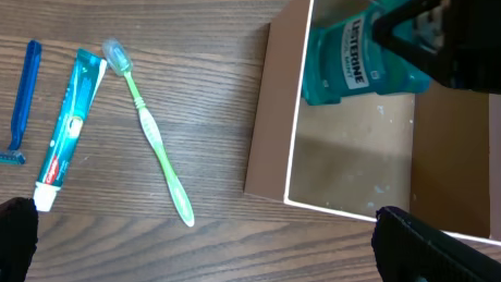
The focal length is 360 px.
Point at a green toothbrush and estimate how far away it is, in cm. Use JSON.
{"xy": [119, 60], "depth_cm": 32.6}
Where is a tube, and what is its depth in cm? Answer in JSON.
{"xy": [89, 64], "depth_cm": 32.8}
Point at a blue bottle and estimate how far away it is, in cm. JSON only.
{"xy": [351, 66], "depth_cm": 28.1}
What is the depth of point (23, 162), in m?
0.295
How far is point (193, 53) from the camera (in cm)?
36.4
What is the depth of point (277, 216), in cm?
34.6
